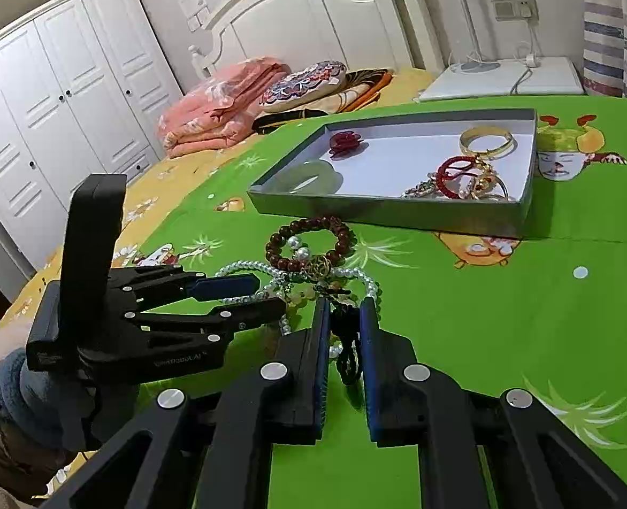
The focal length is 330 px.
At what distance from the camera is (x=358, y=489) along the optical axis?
133 mm

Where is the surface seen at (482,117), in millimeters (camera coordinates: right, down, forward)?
(181, -147, 301)

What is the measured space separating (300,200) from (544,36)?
1211 mm

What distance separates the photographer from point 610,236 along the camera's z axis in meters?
0.158

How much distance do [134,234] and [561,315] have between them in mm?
1227

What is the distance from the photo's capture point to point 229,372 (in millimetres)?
224

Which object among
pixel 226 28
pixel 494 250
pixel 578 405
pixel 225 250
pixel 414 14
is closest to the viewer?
pixel 578 405

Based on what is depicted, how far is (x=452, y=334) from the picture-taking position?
17.5 centimetres

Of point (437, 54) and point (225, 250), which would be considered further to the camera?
point (437, 54)

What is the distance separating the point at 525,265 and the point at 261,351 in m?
0.189

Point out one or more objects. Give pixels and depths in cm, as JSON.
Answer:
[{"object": "white nightstand", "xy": [502, 78], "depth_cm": 79.6}, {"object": "grey tray", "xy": [384, 209], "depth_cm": 25.5}]

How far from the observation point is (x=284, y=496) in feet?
0.466

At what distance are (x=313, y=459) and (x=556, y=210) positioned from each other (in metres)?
0.236

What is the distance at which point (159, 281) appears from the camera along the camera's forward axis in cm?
23.3

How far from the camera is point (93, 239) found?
13.5cm

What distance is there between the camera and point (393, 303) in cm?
21.2

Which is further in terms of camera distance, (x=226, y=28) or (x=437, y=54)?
(x=226, y=28)

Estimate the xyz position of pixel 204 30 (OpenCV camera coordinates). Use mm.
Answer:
(-721, -1373, 1634)
